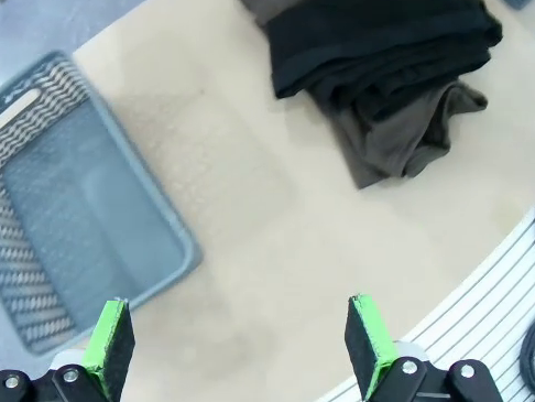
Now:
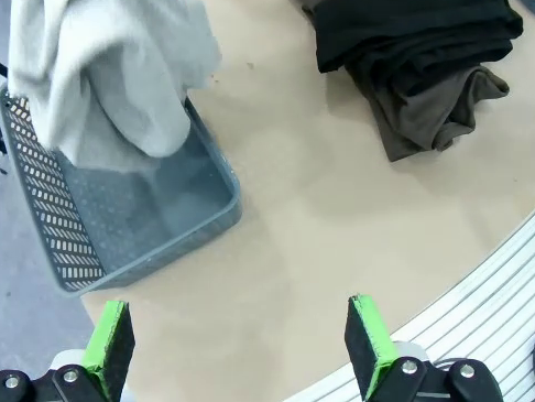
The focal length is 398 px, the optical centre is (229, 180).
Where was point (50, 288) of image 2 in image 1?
hidden
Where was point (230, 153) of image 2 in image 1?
[186, 192]
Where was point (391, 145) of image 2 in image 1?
[359, 173]
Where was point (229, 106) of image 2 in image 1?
[182, 139]
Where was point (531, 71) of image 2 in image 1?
[510, 72]
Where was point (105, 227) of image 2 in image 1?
[67, 276]
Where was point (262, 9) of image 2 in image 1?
[213, 25]
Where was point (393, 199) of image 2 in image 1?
[362, 231]
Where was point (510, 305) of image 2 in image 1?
[492, 315]
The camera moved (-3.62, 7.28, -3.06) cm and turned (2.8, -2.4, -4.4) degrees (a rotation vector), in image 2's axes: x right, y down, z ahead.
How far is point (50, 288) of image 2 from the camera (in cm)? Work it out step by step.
Match in image 1: hidden, so can't triangulate
Estimated depth: about 145.1 cm
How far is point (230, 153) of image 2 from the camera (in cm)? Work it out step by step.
Match in image 1: (186, 192)
Lens distortion: small
Without the rotation = (186, 192) rotated by (-2.8, 2.4, 4.4) degrees = (201, 209)
Shift in y = 209 - 153 = 56 px
Pixels from centre = 209 - 180 = 29 px
Depth = (focal length * move down - pixels from centre * move ahead) / shift = (398 * 7.28 - 29 * (-3.06)) / 56 = (2897.44 - (-88.74)) / 56 = 2986.18 / 56 = 53.3 cm
